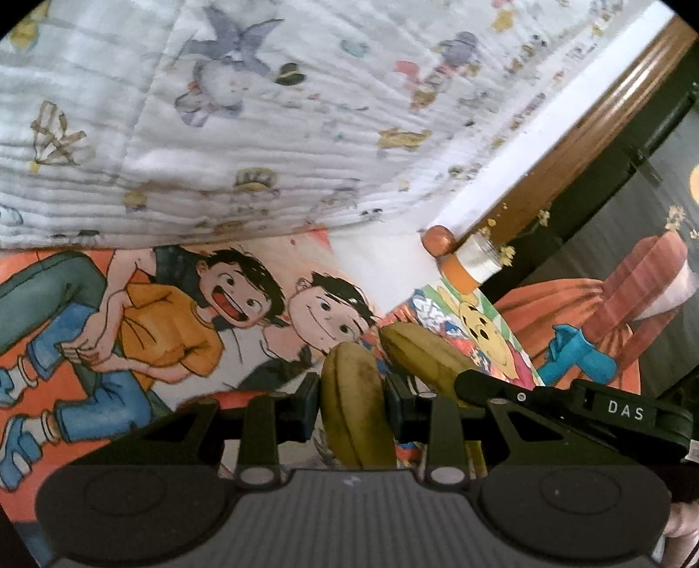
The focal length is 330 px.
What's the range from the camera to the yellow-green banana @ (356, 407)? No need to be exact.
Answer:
13 cm
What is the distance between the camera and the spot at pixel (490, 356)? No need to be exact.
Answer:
49 cm
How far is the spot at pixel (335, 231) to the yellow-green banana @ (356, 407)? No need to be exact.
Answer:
32 cm
